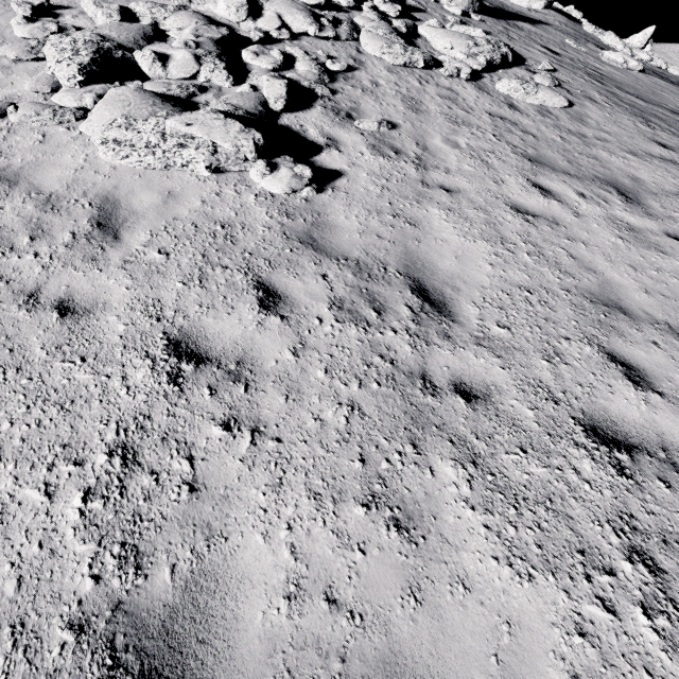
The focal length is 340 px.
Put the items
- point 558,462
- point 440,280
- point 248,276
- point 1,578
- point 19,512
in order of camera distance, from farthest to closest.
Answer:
point 440,280 > point 248,276 > point 558,462 > point 19,512 > point 1,578

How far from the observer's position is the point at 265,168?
17.3 ft

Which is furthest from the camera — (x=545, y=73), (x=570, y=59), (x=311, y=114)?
(x=570, y=59)

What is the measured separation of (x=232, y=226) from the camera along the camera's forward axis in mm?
4531

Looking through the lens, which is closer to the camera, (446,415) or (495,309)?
(446,415)

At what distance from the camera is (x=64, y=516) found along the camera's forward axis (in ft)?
7.97

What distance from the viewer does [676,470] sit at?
10.2ft

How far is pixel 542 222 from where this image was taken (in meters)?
5.75

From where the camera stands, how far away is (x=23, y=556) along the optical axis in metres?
2.28

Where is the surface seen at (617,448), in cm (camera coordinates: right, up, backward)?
(262, -102, -319)

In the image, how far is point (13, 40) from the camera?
7.00 metres

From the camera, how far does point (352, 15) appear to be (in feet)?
35.9

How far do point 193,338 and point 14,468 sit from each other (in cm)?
163

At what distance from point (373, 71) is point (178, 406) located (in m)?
9.59

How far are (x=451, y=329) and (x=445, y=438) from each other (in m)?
1.37

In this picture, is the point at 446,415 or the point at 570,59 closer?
the point at 446,415

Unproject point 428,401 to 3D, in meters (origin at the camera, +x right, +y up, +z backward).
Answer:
(0.87, -0.61, -3.32)

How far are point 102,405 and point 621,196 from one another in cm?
923

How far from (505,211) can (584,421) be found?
12.8 feet

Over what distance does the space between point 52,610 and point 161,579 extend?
0.63m

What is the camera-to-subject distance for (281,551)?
243 cm

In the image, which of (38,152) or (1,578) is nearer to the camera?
(1,578)

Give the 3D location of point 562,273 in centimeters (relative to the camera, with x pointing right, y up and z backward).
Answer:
(319, 95, -486)
